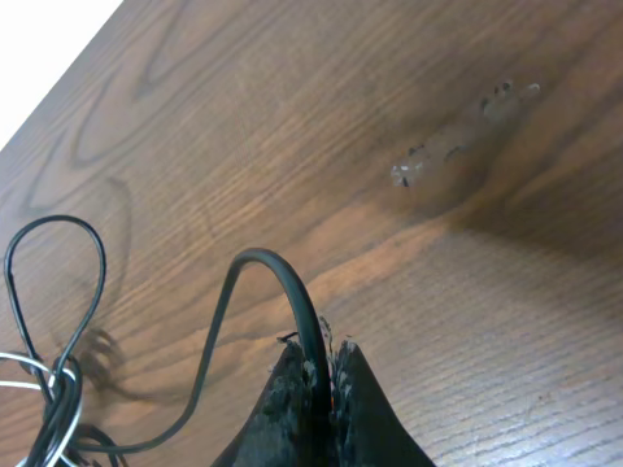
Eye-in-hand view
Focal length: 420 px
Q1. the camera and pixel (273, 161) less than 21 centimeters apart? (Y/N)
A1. N

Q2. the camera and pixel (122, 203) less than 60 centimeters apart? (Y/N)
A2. Y

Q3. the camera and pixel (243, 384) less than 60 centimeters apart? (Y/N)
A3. Y

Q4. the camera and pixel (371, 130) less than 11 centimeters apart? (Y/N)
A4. N

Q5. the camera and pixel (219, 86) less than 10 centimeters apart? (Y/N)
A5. N

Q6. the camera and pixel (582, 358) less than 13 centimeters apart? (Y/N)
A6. N

